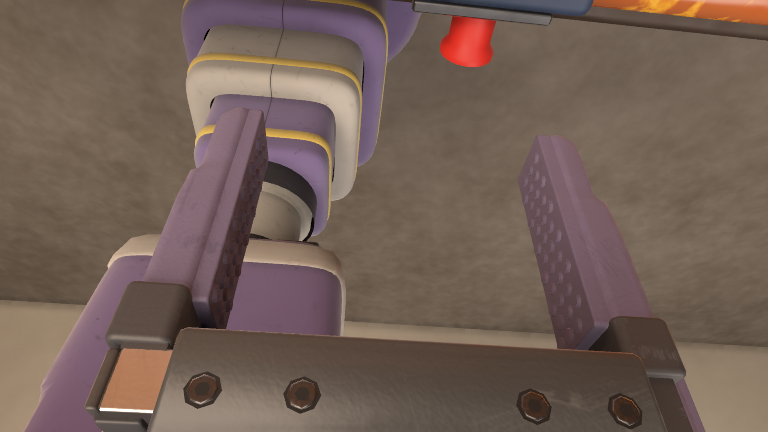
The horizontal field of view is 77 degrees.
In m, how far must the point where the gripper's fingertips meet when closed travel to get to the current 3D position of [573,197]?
0.046

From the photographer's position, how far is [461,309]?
6.861ft

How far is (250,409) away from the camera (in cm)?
6.3

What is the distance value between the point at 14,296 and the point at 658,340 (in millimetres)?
2570

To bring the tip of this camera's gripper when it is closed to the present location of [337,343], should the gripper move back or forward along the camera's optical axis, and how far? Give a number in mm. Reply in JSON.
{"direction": "back", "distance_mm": 59}

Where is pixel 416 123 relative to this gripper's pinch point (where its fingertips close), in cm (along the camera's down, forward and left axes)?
(-23.7, 121.2, -8.6)

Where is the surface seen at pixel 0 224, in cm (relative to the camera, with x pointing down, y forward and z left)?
(3.0, 169.7, 134.0)

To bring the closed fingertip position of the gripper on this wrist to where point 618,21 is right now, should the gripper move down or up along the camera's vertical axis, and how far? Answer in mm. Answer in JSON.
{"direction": "up", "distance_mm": 125}

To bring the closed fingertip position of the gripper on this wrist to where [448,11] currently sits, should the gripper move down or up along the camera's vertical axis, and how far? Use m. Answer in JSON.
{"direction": "up", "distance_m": 0.103}

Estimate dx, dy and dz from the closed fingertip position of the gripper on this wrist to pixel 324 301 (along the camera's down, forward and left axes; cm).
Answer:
(8.5, 24.9, 5.0)

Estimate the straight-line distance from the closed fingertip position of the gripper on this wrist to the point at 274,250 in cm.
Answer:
29.7

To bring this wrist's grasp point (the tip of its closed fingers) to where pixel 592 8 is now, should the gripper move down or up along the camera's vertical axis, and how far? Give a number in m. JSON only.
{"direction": "up", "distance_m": 0.131}

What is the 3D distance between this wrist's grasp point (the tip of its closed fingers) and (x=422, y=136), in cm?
126.7

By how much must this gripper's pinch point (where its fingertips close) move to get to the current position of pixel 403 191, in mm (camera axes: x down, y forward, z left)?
(-59, 1416, -58)

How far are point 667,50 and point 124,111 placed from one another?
1400 mm

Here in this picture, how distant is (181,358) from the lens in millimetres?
66

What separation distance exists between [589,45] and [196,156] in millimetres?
1009

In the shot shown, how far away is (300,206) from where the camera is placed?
0.509 m

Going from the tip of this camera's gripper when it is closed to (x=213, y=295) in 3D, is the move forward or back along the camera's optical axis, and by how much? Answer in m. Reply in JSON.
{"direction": "back", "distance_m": 0.042}

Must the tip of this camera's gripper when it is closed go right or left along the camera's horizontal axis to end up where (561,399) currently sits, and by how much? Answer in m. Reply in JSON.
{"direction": "right", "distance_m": 0.021}
